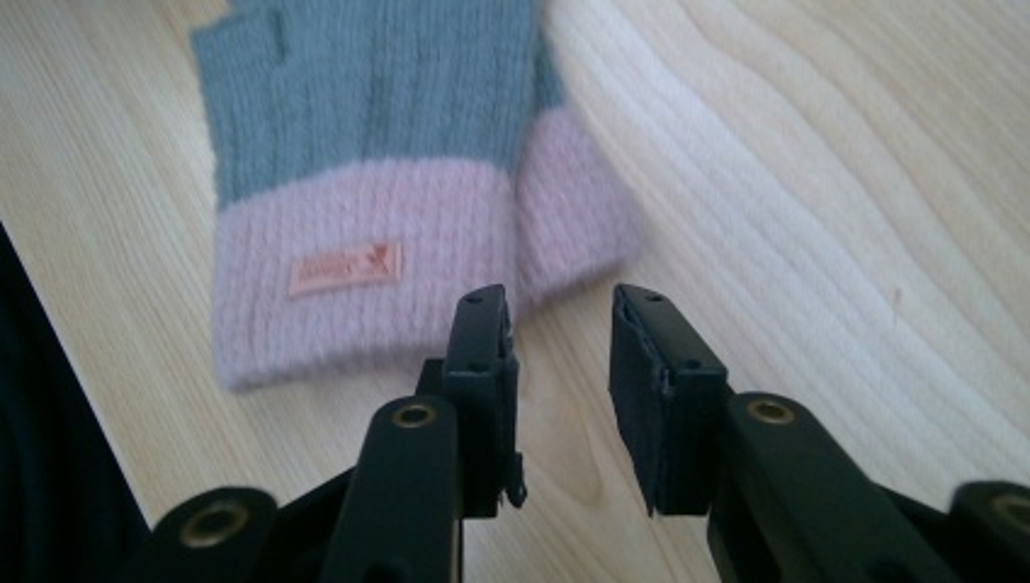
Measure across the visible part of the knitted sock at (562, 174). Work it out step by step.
Physical span: about 2.9 cm
Endpoints: (518, 174), (613, 174)
Span in pixels = 613 - 518 = 95 px
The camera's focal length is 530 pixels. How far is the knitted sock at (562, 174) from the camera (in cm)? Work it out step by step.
Distance = focal length * physical span / span in pixels = 530 * 2.9 / 95 = 16.2 cm
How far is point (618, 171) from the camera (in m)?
0.16
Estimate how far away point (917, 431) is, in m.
0.14
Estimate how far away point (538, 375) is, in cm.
15.4
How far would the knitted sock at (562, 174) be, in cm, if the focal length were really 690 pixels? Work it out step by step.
Distance = focal length * physical span / span in pixels = 690 * 2.9 / 95 = 21.1 cm
